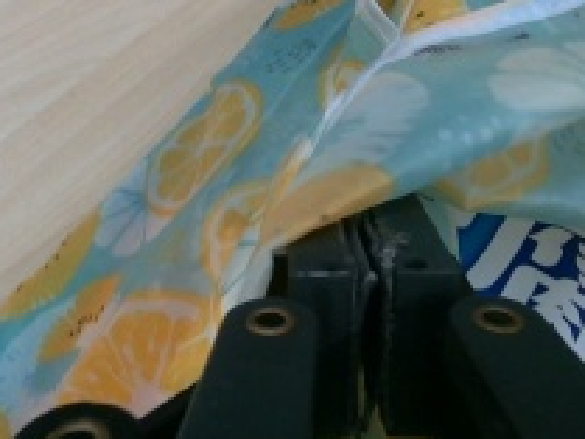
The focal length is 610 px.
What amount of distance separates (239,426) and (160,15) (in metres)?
0.231

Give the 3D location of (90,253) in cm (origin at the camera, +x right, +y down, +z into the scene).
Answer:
(-6.4, 1.0, 19.3)

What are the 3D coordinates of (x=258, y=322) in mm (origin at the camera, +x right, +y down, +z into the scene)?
(-4, 13, 76)

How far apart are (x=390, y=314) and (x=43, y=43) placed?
0.219m

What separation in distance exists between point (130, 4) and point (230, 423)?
23.7cm

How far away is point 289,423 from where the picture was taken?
0.186ft

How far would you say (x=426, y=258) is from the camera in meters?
0.082

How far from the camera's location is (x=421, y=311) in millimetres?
79

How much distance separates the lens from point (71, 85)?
9.35 inches

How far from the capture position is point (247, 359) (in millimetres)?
66

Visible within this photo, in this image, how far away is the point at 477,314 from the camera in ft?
0.237

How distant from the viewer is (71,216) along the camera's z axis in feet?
0.707

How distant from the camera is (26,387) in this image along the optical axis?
0.171m

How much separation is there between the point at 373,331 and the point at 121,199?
139mm

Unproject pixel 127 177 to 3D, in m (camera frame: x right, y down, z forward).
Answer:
(-0.059, -0.015, 0.215)

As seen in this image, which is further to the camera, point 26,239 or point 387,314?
point 26,239

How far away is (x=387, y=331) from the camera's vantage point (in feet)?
0.265

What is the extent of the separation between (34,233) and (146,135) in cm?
5.4

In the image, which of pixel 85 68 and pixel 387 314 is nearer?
pixel 387 314

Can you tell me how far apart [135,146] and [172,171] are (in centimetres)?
3.8
